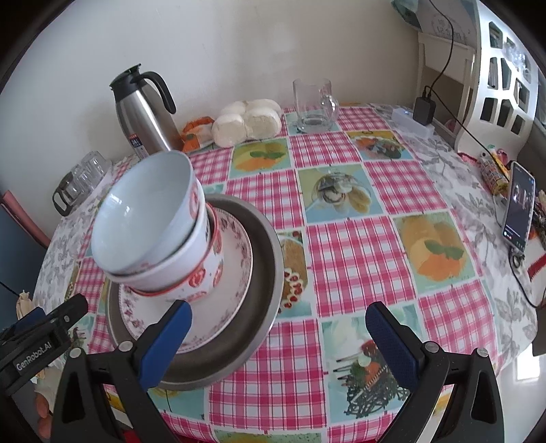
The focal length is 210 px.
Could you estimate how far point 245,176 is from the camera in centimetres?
36.4

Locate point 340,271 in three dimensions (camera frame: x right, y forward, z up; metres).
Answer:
(0.079, 0.250, -0.038)

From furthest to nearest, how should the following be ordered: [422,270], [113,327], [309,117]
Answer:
[309,117] > [422,270] > [113,327]

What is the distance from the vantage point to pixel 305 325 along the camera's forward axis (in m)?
0.222

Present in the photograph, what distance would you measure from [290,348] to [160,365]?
170 mm

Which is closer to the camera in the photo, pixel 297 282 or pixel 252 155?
pixel 297 282

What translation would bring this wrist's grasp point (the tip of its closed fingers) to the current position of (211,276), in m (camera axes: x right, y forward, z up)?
(-0.060, 0.053, 0.004)

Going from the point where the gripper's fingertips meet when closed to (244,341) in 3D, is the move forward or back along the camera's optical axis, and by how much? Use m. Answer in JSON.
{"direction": "forward", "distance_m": 0.038}

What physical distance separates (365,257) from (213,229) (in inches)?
7.43

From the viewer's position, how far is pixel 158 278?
0.437 feet

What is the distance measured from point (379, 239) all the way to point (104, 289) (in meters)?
0.470

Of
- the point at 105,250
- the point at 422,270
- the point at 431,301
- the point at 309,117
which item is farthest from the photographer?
the point at 309,117

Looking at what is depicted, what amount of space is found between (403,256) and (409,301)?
62mm

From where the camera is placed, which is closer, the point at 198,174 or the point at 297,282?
the point at 297,282

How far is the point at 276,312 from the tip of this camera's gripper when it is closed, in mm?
46

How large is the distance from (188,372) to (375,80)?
0.785 m

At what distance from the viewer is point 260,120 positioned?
1.229 feet

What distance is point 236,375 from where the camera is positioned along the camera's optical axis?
0.656ft

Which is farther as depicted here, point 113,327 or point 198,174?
point 198,174

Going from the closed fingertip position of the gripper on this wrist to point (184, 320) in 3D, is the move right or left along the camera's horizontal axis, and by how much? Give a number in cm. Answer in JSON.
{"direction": "left", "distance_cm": 4.9}

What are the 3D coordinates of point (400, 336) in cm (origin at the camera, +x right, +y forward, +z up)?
(5.3, 7.2, -4.1)

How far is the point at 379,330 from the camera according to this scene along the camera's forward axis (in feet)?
0.289

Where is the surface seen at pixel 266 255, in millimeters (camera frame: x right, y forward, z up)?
(-10, 211, -15)

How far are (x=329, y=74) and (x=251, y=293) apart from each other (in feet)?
2.014

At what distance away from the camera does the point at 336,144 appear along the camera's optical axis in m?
0.377

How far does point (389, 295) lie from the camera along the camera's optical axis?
222mm

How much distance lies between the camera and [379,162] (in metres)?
0.335
